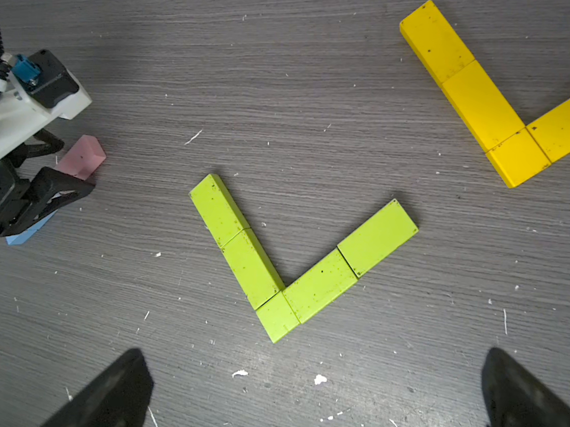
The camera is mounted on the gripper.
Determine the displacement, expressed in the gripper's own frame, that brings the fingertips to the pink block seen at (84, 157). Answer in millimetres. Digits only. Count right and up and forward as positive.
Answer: -269, -72, 283
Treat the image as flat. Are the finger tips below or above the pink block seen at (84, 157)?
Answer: below
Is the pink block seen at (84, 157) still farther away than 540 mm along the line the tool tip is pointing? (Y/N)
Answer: N
